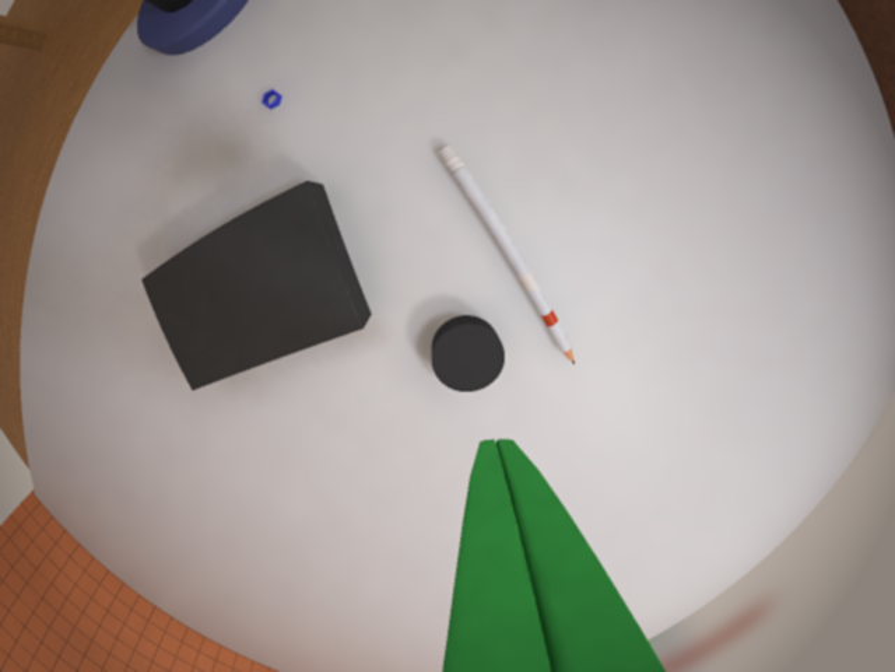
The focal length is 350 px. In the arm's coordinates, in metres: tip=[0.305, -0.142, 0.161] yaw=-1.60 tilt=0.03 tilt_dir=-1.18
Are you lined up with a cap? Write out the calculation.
Cap: at (467, 353)
Spot straight below the gripper: (471, 351)
Error right in the image ≈ -0.002 m
Error up in the image ≈ -0.001 m
Image right, in the arm's axes = (cos(yaw), sin(yaw)) = (cos(-1.60), sin(-1.60)) = (-0.029, -1.000)
Image up, in the arm's axes = (-sin(yaw), cos(yaw)) = (1.000, -0.029)
Move = error right × image right + error up × image up = -0.002 × (-0.029, -1.000) + (-0.001) × (1.000, -0.029) = (-0.001, 0.002) m
Target = tip + move = (0.305, -0.142) + (-0.001, 0.002) = (0.304, -0.140) m
Distance to move = √((-0.001)² + 0.002²) = 0.002 m
Lined up (within 0.02 m)? 0.002 < 0.02, so yes
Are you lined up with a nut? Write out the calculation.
Nut: at (267, 97)
Spot straight below the gripper: (471, 351)
Error right in the image ≈ -0.108 m
Error up in the image ≈ 0.143 m
Image right, in the arm's axes = (cos(yaw), sin(yaw)) = (cos(-1.60), sin(-1.60)) = (-0.029, -1.000)
Image up, in the arm's axes = (-sin(yaw), cos(yaw)) = (1.000, -0.029)
Move = error right × image right + error up × image up = -0.108 × (-0.029, -1.000) + 0.143 × (1.000, -0.029) = (0.146, 0.104) m
Target = tip + move = (0.305, -0.142) + (0.146, 0.104) = (0.451, -0.038) m
Distance to move = √(0.146² + 0.104²) = 0.179 m
Lined up (within 0.02 m)? 0.179 ≥ 0.02, so no
